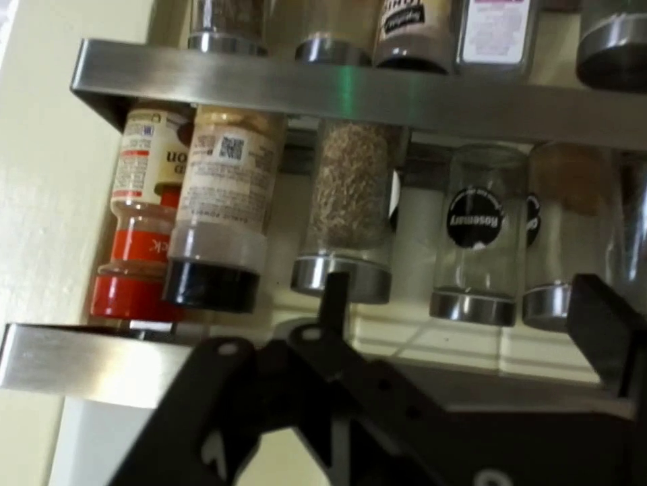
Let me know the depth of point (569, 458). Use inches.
3 in
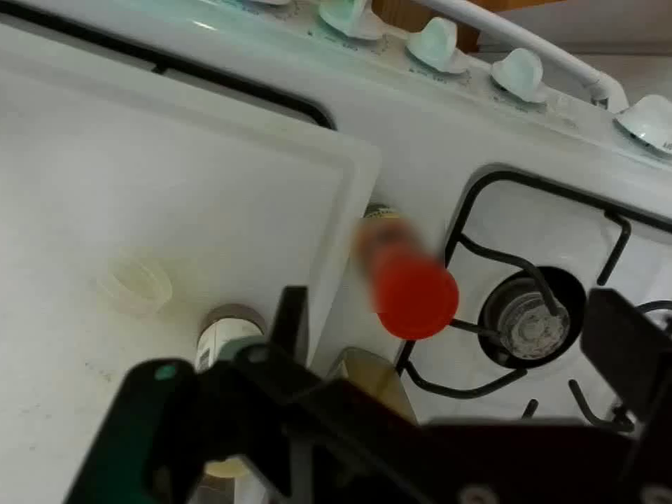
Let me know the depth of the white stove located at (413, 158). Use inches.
13 in
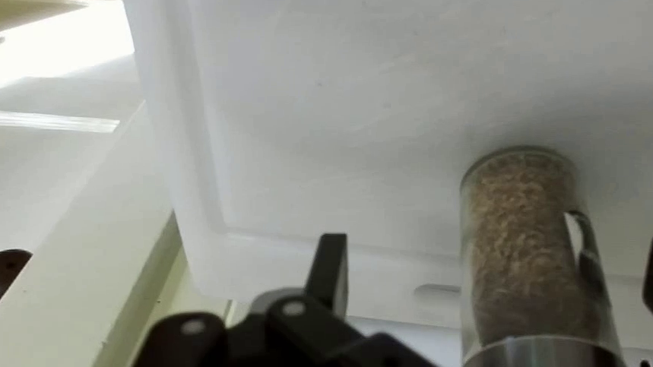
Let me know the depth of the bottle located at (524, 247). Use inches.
6 in
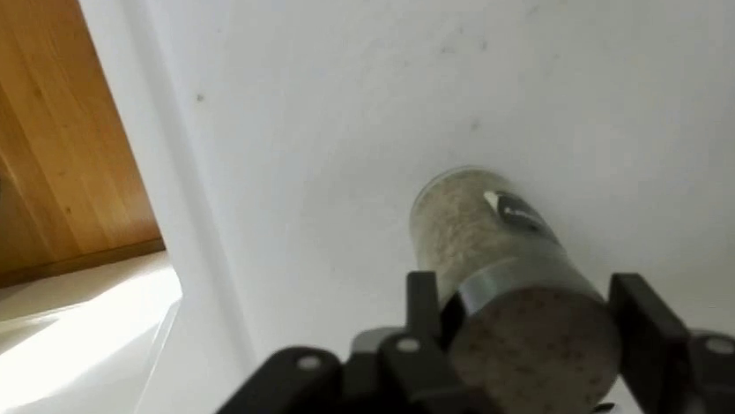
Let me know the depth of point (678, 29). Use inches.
9 in
